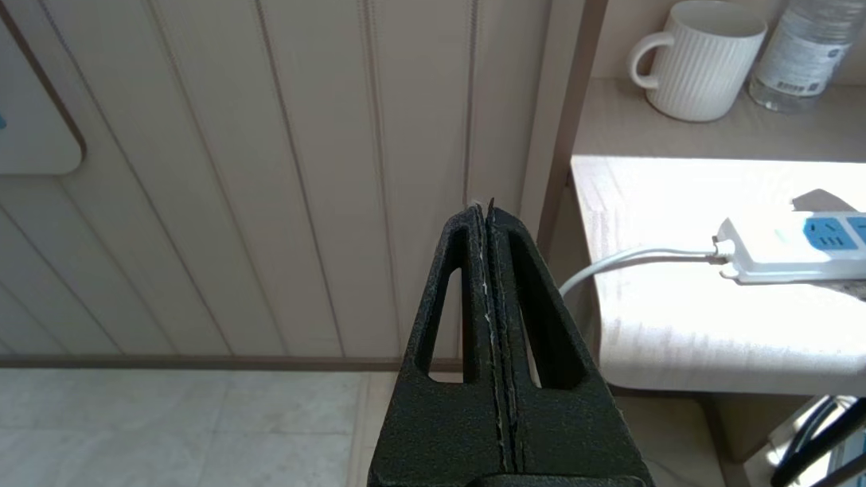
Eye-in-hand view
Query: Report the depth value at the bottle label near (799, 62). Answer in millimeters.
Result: Somewhere near 509 millimeters.
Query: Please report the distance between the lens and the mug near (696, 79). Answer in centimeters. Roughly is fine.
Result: Maybe 50 centimeters.
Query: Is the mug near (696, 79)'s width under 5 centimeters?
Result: No.
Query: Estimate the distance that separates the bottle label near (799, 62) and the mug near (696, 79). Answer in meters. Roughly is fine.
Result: It's about 0.11 meters.
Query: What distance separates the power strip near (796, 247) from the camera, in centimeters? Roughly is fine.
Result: Around 39 centimeters.
